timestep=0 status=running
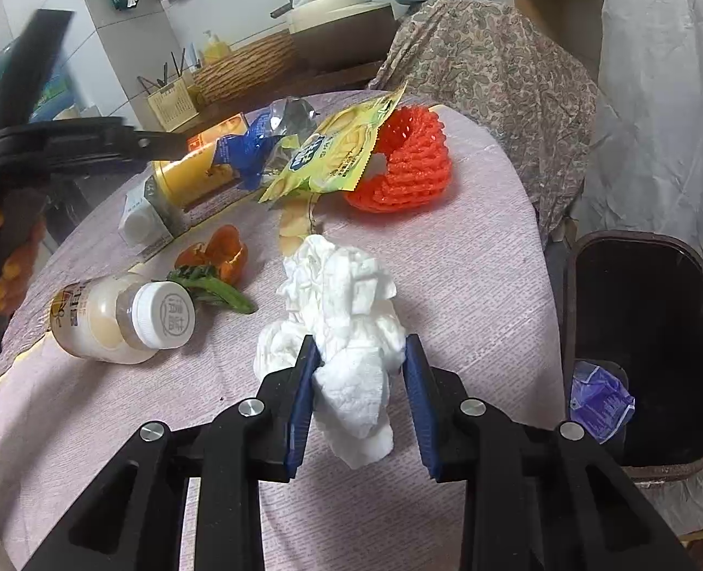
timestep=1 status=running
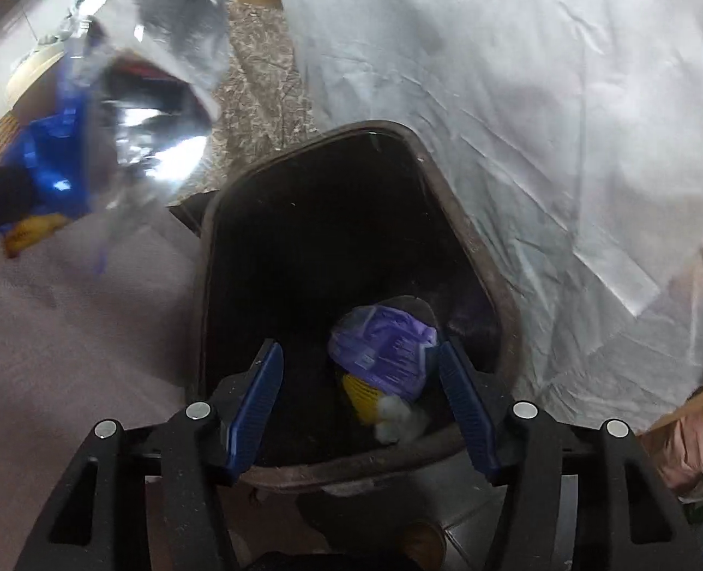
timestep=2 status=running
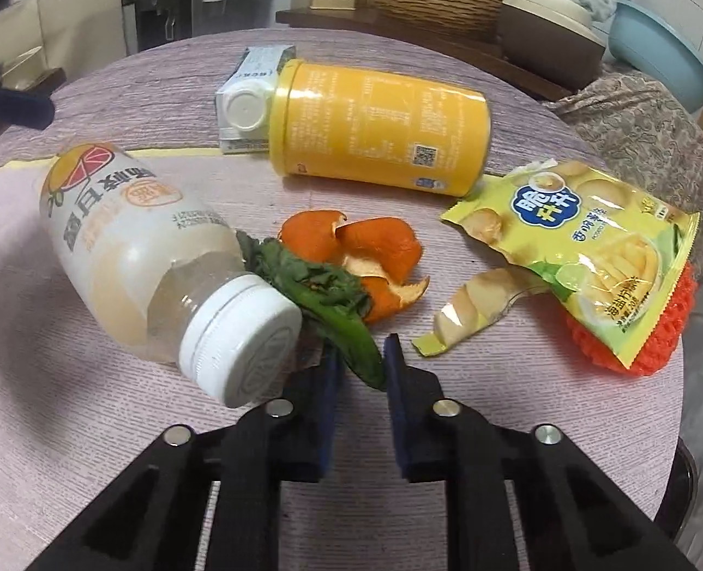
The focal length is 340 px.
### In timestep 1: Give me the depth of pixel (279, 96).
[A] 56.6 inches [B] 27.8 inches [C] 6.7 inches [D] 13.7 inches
[B]

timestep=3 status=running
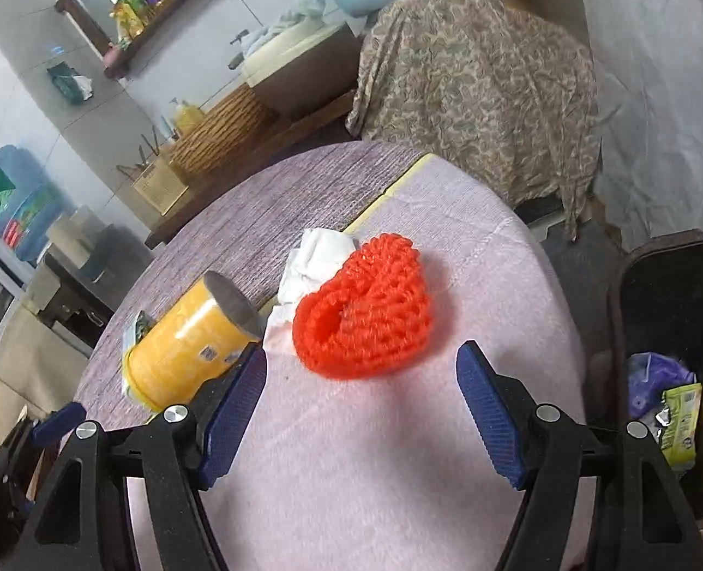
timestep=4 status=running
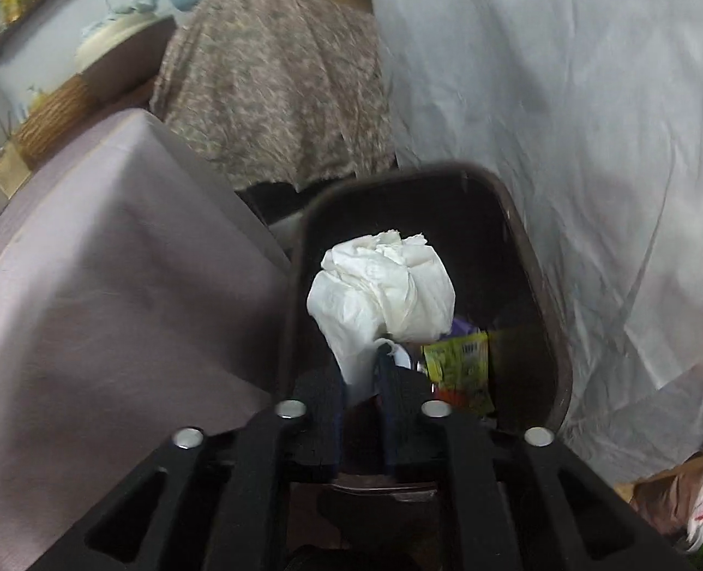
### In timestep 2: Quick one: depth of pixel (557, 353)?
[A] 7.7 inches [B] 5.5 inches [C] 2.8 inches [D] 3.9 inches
[B]

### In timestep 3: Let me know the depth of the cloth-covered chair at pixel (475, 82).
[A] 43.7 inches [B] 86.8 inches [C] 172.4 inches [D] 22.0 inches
[D]

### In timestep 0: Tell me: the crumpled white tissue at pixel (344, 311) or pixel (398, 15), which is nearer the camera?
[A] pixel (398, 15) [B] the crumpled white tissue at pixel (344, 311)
[B]

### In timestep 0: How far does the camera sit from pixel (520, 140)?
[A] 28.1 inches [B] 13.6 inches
[A]

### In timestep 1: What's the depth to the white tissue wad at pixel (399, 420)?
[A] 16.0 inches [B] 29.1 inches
[A]

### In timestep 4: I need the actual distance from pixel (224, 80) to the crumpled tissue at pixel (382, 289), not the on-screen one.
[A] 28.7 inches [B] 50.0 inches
[A]

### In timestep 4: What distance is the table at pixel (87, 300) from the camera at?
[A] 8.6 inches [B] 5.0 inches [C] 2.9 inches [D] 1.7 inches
[B]

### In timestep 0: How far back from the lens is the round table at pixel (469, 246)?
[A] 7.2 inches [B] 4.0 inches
[A]

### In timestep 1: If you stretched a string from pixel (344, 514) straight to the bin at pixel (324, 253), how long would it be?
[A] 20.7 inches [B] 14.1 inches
[A]

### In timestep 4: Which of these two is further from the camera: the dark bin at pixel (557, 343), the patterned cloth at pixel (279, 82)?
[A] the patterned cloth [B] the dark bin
[A]

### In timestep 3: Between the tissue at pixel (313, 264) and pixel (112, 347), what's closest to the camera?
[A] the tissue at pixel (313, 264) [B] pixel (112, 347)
[A]

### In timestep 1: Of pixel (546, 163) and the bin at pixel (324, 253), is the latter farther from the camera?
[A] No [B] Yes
[B]

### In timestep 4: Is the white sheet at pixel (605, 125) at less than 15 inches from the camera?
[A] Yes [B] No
[A]

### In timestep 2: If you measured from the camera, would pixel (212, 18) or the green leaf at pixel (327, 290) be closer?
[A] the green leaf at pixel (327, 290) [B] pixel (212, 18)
[A]

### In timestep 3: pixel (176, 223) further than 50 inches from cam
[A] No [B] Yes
[A]

